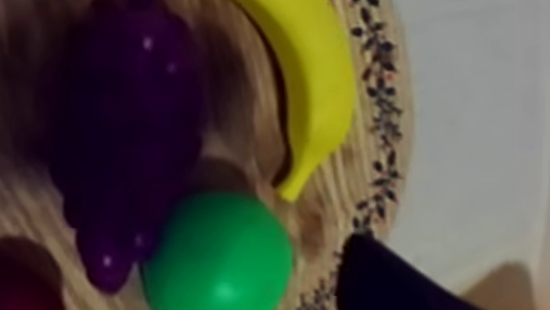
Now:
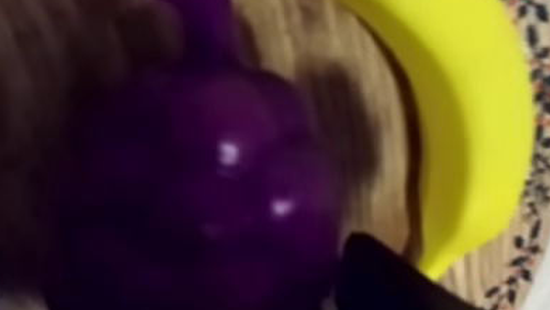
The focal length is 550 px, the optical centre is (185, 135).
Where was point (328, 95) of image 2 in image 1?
[217, 46]
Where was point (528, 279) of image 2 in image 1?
[393, 199]
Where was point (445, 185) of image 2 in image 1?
[297, 103]
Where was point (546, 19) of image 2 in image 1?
[376, 3]
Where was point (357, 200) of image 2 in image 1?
[243, 121]
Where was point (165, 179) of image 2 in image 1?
[116, 53]
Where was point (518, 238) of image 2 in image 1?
[377, 163]
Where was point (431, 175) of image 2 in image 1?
[289, 100]
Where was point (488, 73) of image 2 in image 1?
[308, 23]
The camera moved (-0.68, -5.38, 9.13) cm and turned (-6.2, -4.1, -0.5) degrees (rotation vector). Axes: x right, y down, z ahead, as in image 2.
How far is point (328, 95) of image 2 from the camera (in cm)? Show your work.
In image 1: (217, 46)
Lens distortion: small
With the camera's turn undone = (217, 46) rotated by (6.2, 4.1, 0.5) degrees = (259, -17)
Shift in y = -17 - 95 = -112 px
Pixels from centre = -17 - 135 = -152 px
Depth = (focal length × move down - pixels from centre × move ahead) / shift = (550 × (-5.38) - (-152) × 9.13) / (-112) = (-2959 - (-1387.76)) / (-112) = -1571.24 / (-112) = 14.0 cm
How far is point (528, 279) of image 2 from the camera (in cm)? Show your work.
In image 1: (393, 199)
Lens distortion: too large to triangulate
Depth ≈ 18.9 cm
